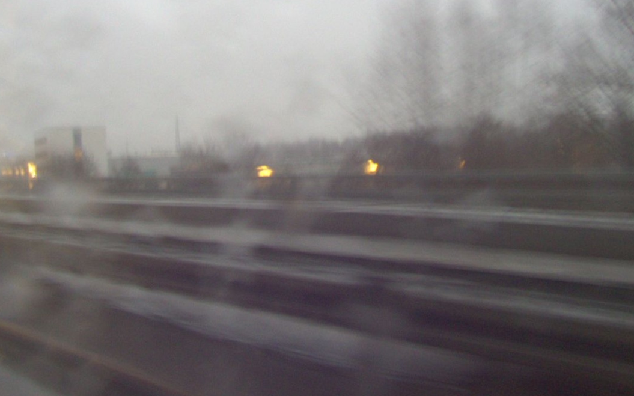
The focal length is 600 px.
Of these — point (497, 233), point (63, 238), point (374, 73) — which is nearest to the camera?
point (497, 233)

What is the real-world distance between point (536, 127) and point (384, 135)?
5.86 meters

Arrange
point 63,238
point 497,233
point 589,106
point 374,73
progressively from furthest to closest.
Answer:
point 374,73
point 589,106
point 63,238
point 497,233

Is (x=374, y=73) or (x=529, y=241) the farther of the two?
(x=374, y=73)

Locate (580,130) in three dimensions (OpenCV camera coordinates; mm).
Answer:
(8863, -2252, 20881)

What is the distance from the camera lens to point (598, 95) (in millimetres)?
20324

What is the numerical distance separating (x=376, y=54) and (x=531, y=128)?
6.33 m

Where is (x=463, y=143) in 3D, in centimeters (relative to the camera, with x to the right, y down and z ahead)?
(582, -215, 2451)

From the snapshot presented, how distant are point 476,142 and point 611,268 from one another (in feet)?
60.0

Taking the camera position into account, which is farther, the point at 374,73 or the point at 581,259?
the point at 374,73

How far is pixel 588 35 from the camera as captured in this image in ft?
66.8

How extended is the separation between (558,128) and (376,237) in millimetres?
19368

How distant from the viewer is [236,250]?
36.2 ft

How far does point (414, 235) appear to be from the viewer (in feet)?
12.1

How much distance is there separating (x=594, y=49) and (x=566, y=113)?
2208 millimetres

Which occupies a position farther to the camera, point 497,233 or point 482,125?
point 482,125

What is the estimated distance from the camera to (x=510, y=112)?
20.6 metres

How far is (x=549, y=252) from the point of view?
320 cm

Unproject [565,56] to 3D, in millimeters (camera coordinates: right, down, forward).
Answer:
(8369, -4683, 20729)

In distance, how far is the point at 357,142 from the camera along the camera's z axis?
22.7 metres

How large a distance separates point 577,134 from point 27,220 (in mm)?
18778

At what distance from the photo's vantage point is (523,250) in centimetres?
327

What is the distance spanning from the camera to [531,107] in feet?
70.6
